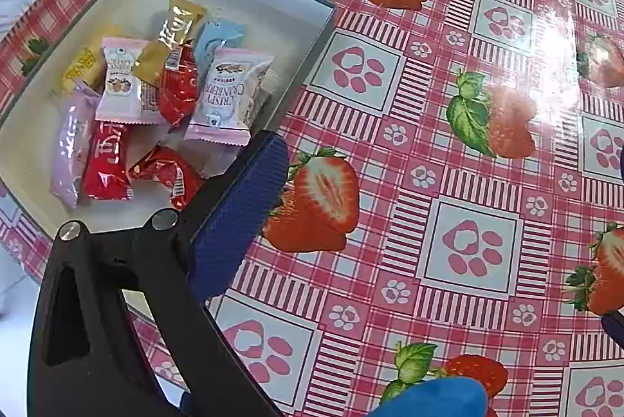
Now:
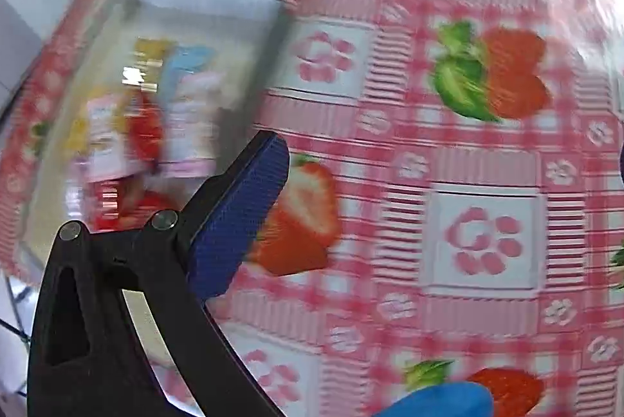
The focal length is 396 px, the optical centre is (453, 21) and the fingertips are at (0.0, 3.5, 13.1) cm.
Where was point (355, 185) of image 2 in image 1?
[372, 184]
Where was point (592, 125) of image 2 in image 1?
[563, 175]
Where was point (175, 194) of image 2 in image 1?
[196, 158]
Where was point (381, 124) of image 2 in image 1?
[400, 137]
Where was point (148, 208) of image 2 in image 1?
[159, 164]
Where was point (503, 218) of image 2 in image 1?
[489, 233]
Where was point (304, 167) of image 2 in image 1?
[329, 160]
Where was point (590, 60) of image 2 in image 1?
[567, 126]
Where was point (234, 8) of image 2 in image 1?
out of view
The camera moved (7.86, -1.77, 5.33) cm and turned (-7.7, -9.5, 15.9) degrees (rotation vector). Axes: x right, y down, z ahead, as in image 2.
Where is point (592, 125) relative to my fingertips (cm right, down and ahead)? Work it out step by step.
Same point in image 1: (563, 175)
Lens distortion: too large to triangulate
Depth by eye ≈ 25.6 cm
Right of the camera ≈ 9.6 cm
Down from the camera ≈ 7.2 cm
From the fingertips = (right, down, depth) - fingertips = (9.6, 7.2, 25.6) - (0.0, 3.5, 13.1) = (9.6, 3.7, 12.5) cm
Between the fingers? no
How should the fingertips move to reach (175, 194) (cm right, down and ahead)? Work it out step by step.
Same point in image 1: (196, 158)
Lens distortion: too large to triangulate
Depth by eye ≈ 20.9 cm
Right of the camera ≈ -19.6 cm
Down from the camera ≈ 12.2 cm
From the fingertips = (right, down, depth) - fingertips = (-19.6, 12.2, 20.9) - (0.0, 3.5, 13.1) = (-19.6, 8.7, 7.8) cm
Between the fingers? no
